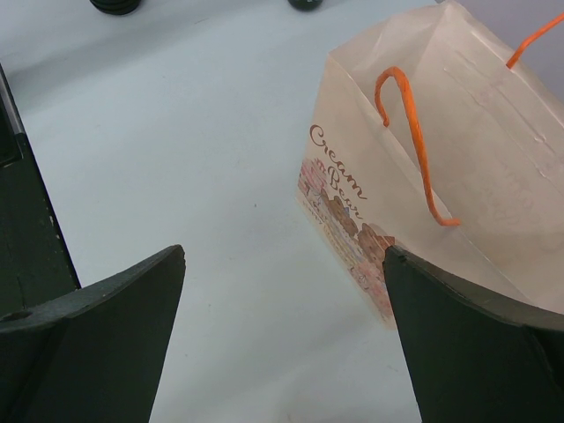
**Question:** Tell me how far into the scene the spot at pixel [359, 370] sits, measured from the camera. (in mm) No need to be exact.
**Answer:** About 419 mm.

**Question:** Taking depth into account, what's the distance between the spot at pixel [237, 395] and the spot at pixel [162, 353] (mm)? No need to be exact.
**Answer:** About 327 mm.

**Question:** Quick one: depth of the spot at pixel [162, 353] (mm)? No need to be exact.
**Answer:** About 125 mm.

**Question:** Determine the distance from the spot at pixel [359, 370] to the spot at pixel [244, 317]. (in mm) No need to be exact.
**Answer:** About 155 mm.

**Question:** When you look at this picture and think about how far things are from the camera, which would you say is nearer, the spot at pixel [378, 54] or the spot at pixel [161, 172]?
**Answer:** The spot at pixel [378, 54].

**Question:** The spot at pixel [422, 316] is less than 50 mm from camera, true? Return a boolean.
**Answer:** False

